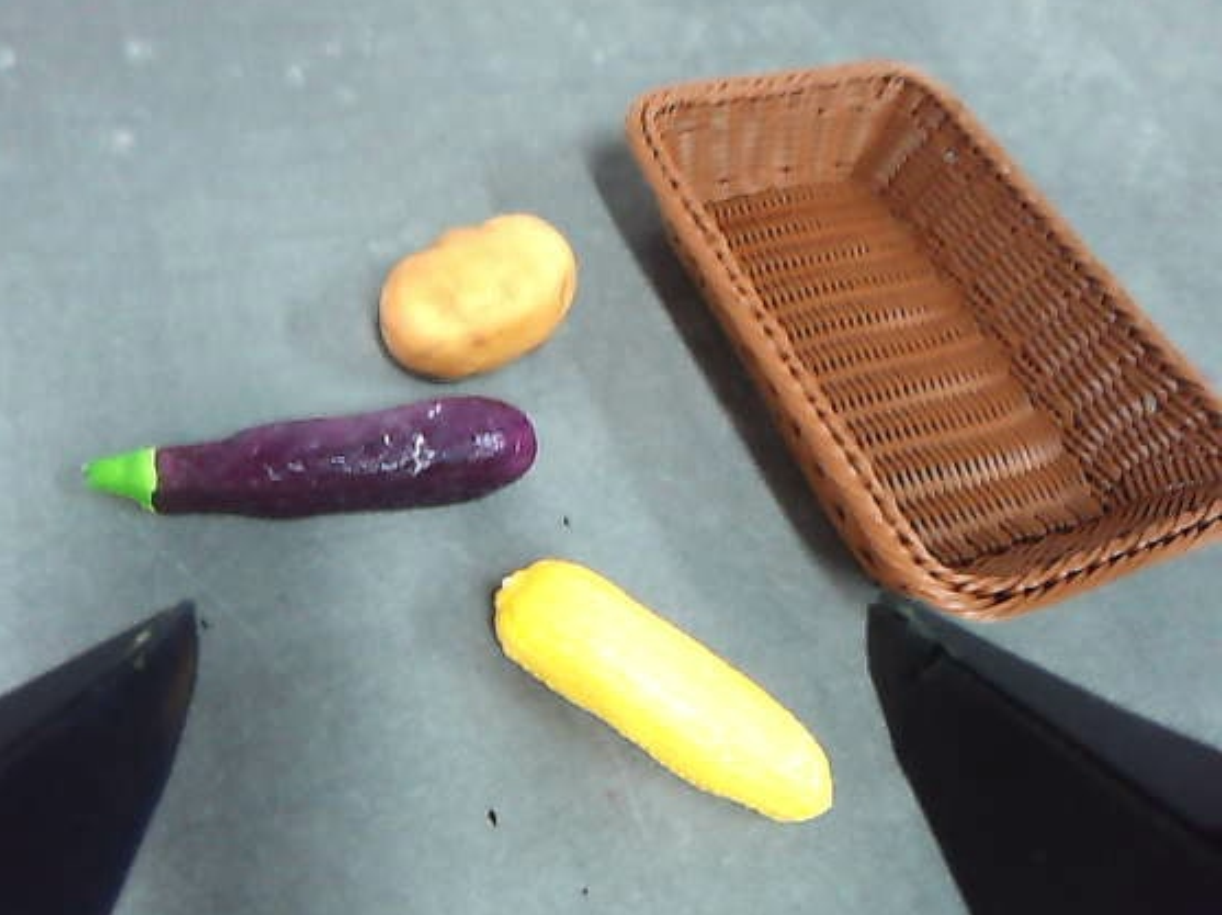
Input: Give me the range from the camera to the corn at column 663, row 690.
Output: 34.2 centimeters, roughly.
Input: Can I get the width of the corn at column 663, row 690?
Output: Close to 4.1 centimeters.
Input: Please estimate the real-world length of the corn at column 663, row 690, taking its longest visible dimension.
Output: It comes to about 13.7 centimeters.
